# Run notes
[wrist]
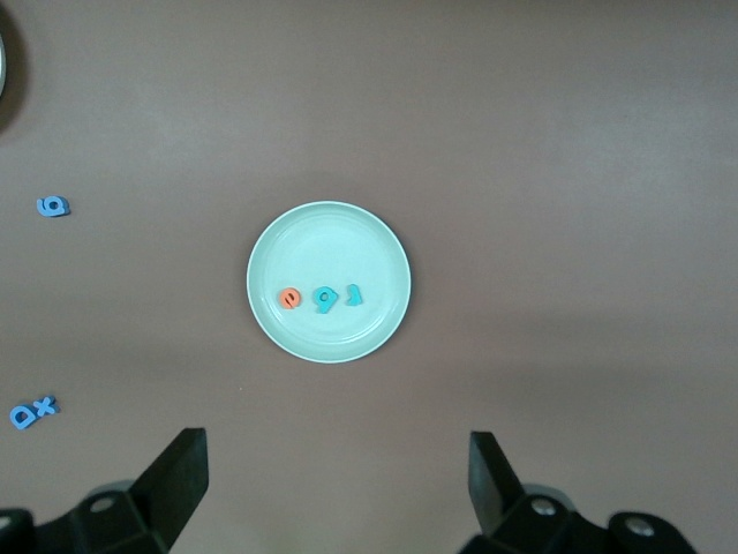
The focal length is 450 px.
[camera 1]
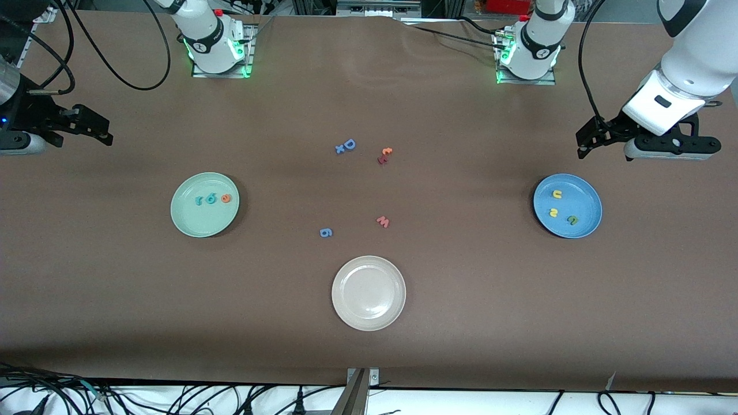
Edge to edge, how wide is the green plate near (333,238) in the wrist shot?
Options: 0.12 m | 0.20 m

0.20 m

